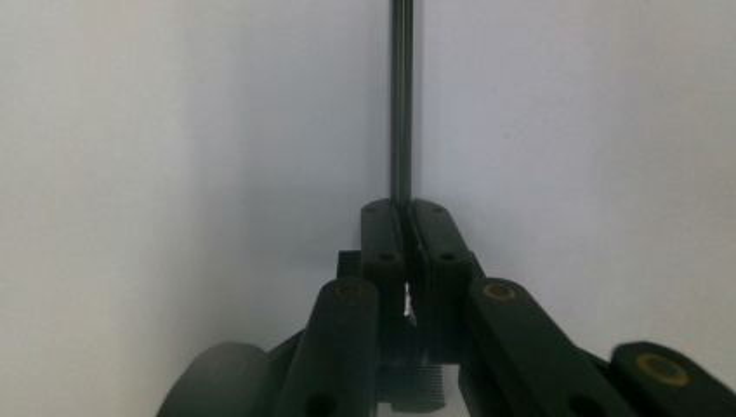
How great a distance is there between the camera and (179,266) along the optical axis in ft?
0.385

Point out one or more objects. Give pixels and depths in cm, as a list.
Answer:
- stick (400, 96): 10.4 cm

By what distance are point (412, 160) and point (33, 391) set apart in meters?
0.147

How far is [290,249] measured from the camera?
11.3cm

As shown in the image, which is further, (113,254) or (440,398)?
(113,254)

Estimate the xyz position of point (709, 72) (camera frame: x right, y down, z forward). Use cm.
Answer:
(8.9, -3.5, 9.8)

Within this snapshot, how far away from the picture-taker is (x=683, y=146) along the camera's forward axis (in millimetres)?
100

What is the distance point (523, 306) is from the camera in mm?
63

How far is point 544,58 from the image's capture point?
10.2 centimetres

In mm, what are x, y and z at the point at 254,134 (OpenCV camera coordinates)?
(-33, -21, 112)

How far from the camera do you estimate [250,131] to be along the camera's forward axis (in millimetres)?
112

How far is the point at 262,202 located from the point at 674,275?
11.8 cm

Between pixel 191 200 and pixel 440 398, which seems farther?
pixel 191 200

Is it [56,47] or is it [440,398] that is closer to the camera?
[440,398]

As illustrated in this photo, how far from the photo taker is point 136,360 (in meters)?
0.121

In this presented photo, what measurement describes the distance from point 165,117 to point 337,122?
0.174ft

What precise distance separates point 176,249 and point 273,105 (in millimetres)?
54

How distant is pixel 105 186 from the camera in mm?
118
